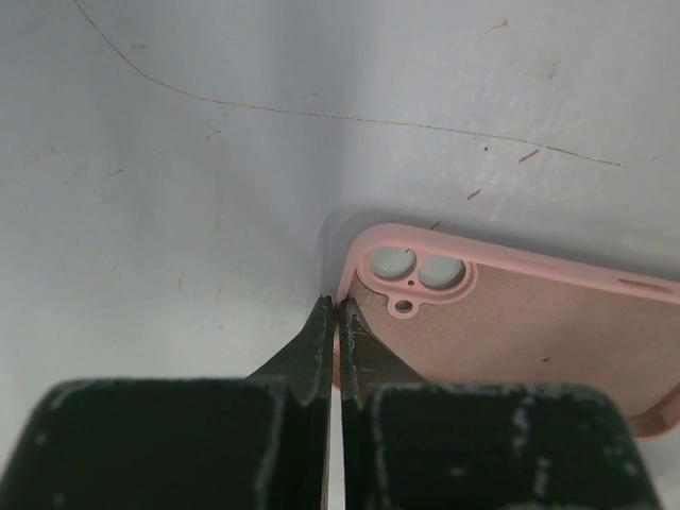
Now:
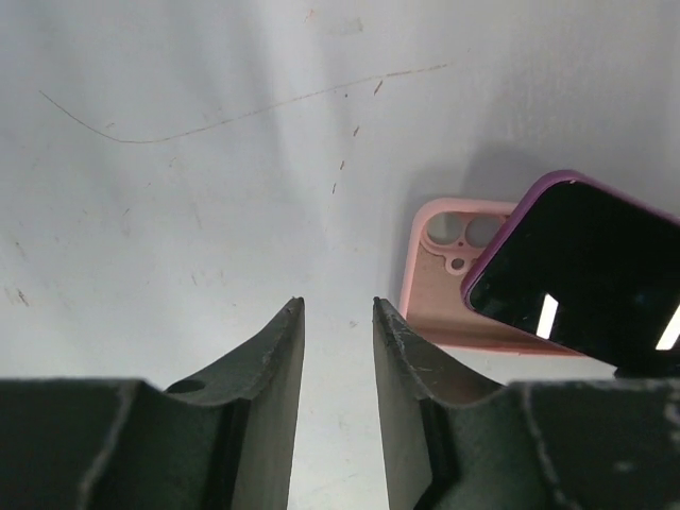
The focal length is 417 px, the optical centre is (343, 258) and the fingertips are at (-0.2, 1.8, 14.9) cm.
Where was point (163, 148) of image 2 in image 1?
[208, 111]
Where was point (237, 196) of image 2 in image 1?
[285, 210]
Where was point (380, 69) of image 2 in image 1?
[545, 136]
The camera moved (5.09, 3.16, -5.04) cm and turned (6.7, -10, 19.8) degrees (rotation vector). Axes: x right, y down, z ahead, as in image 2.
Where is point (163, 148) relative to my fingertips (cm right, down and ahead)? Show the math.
Match in image 1: (208, 111)
Lens distortion: small
Without the rotation = (208, 111) rotated by (-6.7, 10, -19.8) degrees = (256, 206)
Disparity in x = 256 - 163 = 93 px
Pixels from centre = 256 - 343 = -87 px
Depth = (focal length * move right - pixels from centre * move ahead) / disparity = (417 * 5.09 - (-87) * (-5.04)) / 93 = (2122.53 - 438.48) / 93 = 1684.05 / 93 = 18.1 cm
Right of the camera = (x - centre x) * depth / focal length = (163 - 343) * 18.1 / 417 = -7.8 cm
Down from the camera = (y - centre y) * depth / focal length = (148 - 258) * 18.1 / 417 = -4.8 cm
From the fingertips = (right, down, depth) - fingertips = (-7.8, -4.8, 18.1) - (-0.2, 1.8, 14.9) = (-7.6, -6.6, 3.2) cm
Is that point where the fingertips would close? no
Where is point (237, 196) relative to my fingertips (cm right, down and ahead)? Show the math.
Match in image 1: (285, 210)
Lens distortion: small
Without the rotation = (285, 210) rotated by (-6.7, 10, -19.8) degrees = (353, 268)
Disparity in x = 353 - 237 = 116 px
Pixels from centre = 353 - 343 = 10 px
Depth = (focal length * move right - pixels from centre * move ahead) / disparity = (417 * 5.09 - 10 * (-5.04)) / 116 = (2122.53 - (-50.4)) / 116 = 2172.93 / 116 = 18.7 cm
Right of the camera = (x - centre x) * depth / focal length = (237 - 343) * 18.7 / 417 = -4.8 cm
Down from the camera = (y - centre y) * depth / focal length = (196 - 258) * 18.7 / 417 = -2.8 cm
From the fingertips = (right, down, depth) - fingertips = (-4.8, -2.8, 18.7) - (-0.2, 1.8, 14.9) = (-4.6, -4.6, 3.8) cm
Is that point where the fingertips would close? no
